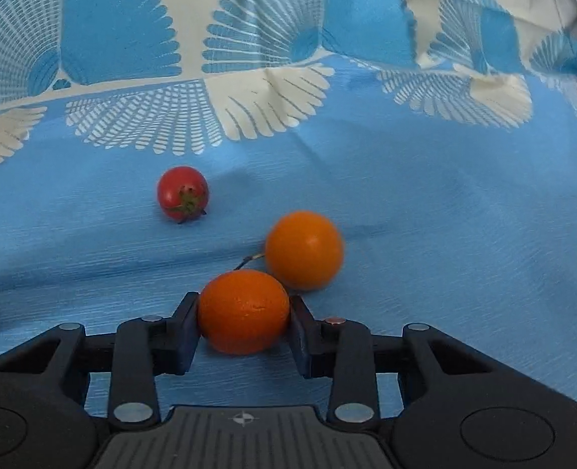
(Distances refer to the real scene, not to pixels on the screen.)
The Euclidean distance from the spot at x=306, y=252 to the spot at x=163, y=199 measures 8.5 centimeters.
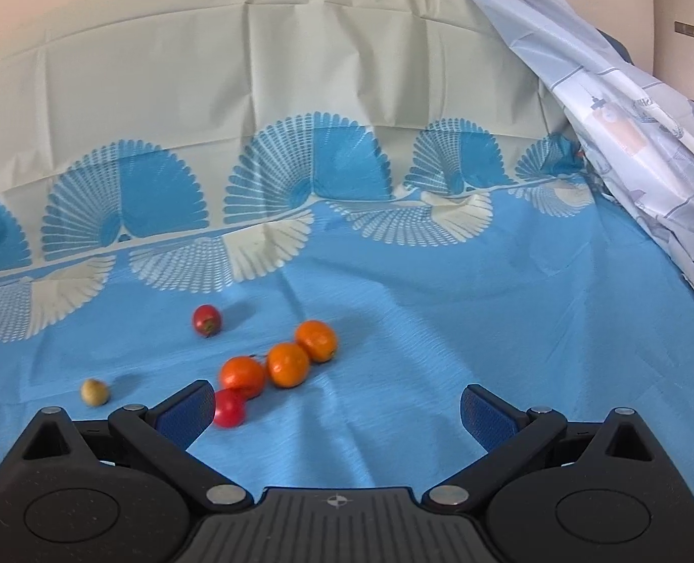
The Euclidean distance from the spot at x=205, y=298 to the spot at x=521, y=98 measures 70.0 centimeters.
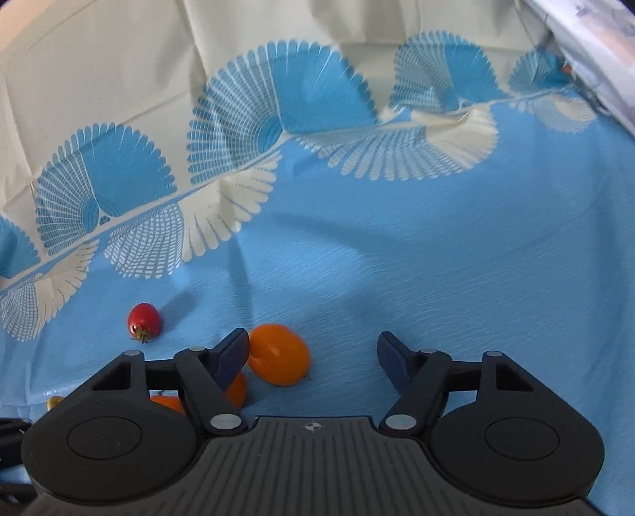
The Euclidean distance from the spot at x=180, y=48 to the spot at x=288, y=314 measures 35.7 centimeters.
